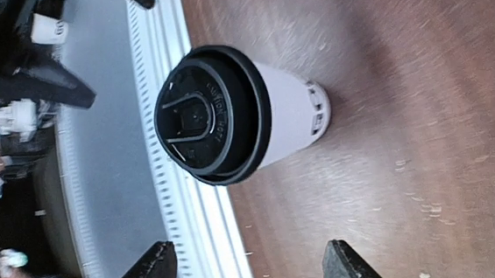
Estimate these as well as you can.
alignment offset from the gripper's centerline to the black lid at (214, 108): 2 cm to the left; 2 cm up
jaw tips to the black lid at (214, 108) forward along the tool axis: 9 cm
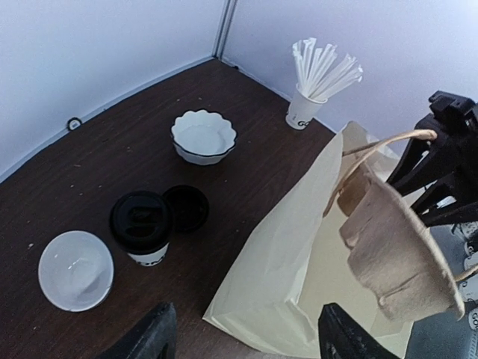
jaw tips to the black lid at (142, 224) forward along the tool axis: 18 cm
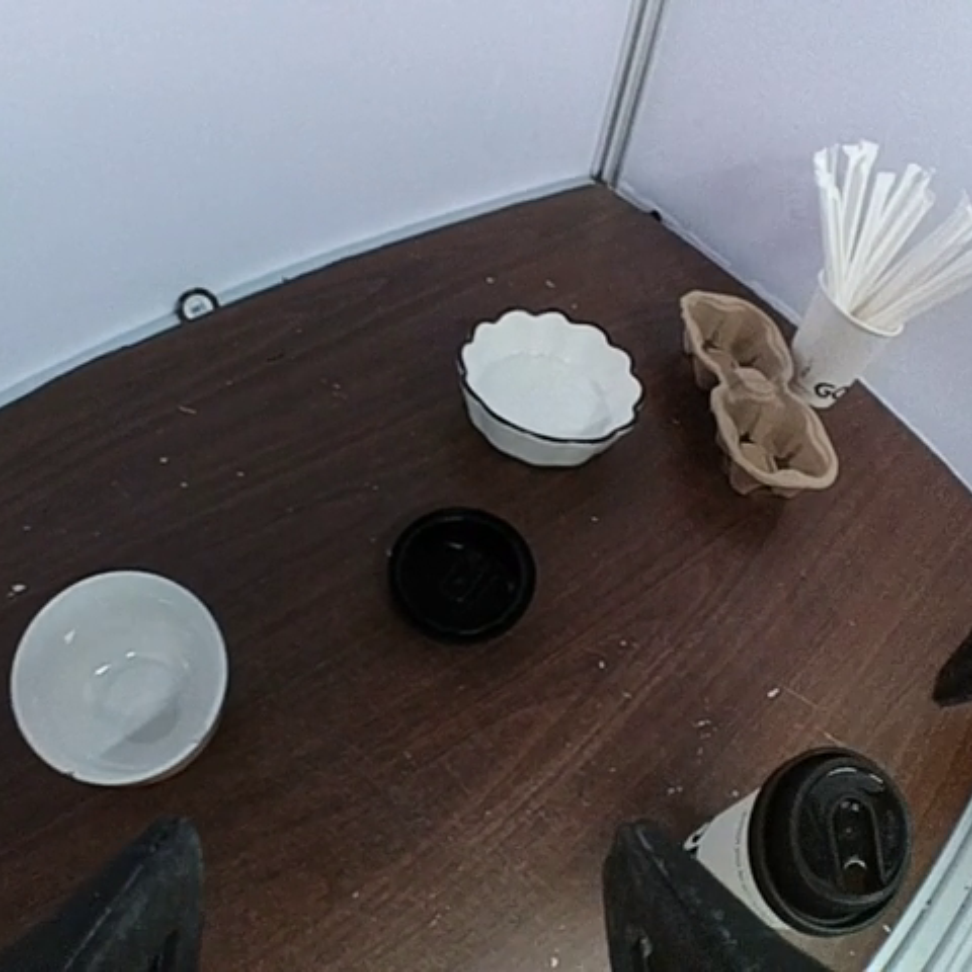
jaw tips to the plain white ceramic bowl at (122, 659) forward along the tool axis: 23 cm
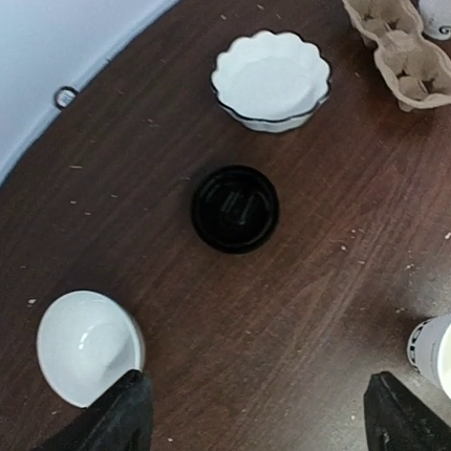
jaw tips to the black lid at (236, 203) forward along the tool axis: 28 cm
